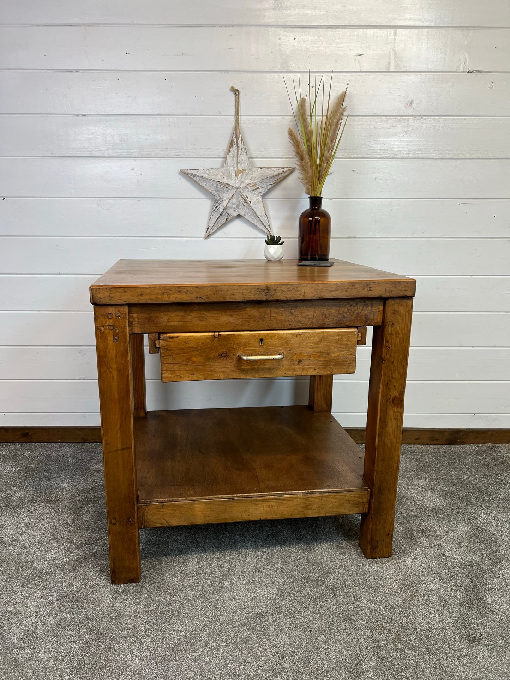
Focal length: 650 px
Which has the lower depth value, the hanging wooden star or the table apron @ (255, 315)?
That's the table apron.

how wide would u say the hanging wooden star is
That'd be about 41 centimeters.

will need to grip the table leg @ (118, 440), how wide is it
Just about 7 centimeters.

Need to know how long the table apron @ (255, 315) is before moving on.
I'd say 65 centimeters.

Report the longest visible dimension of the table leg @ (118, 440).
About 71 centimeters.

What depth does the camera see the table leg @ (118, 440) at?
165 centimeters or so.

